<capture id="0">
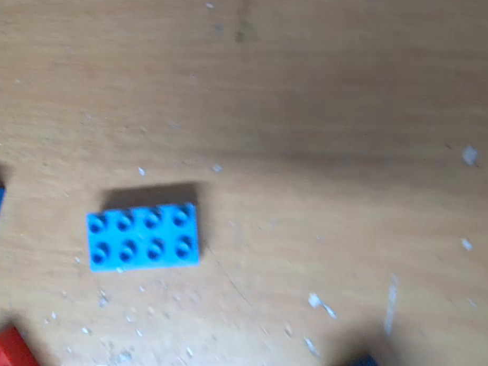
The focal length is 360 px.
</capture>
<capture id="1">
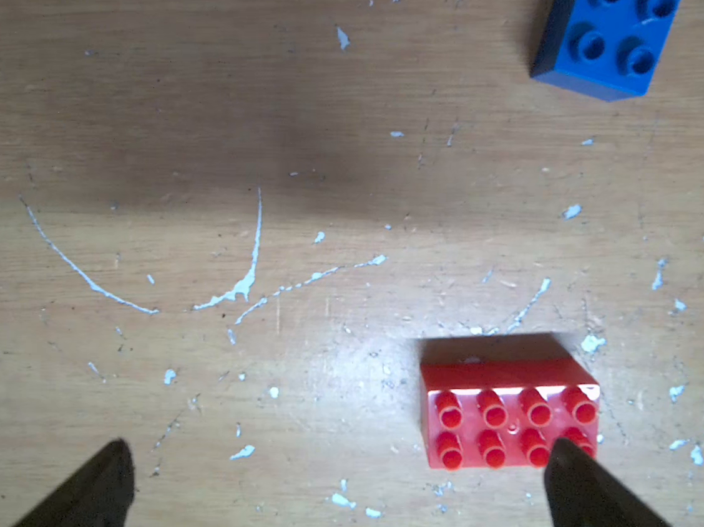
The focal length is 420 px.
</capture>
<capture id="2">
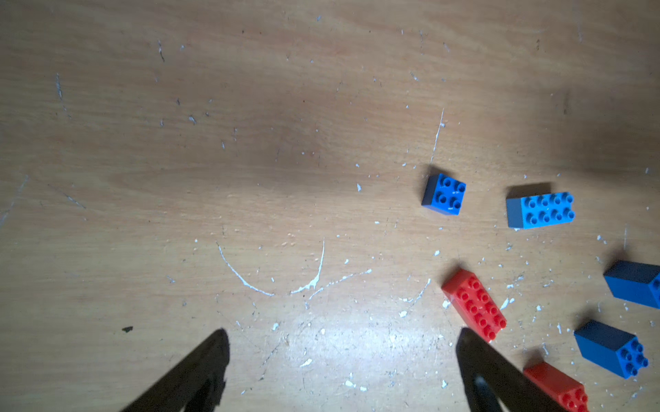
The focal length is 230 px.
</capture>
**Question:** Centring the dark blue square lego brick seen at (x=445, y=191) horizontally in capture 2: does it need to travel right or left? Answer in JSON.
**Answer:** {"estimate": "left"}

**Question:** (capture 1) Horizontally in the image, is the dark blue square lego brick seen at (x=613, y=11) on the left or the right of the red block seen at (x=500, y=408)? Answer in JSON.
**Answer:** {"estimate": "right"}

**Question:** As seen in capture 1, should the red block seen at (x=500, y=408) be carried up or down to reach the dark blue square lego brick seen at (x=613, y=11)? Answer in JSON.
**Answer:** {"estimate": "up"}

